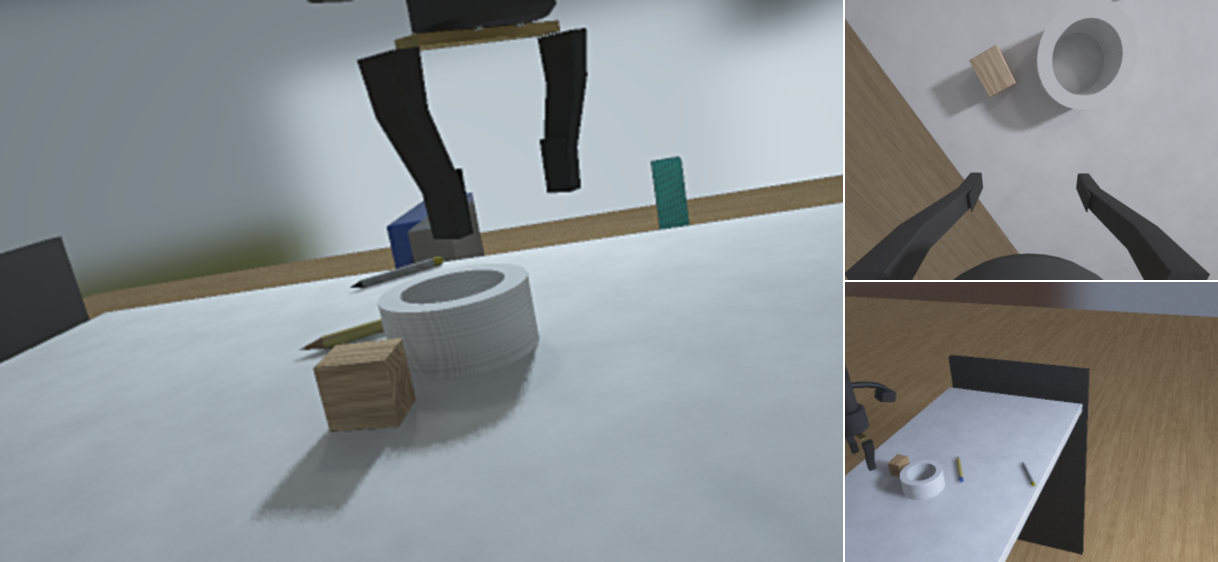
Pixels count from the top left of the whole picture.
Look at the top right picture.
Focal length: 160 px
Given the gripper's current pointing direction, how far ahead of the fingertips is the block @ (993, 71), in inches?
Close to 2.8 in.

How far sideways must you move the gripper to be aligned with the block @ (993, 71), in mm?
Maybe 41 mm left.

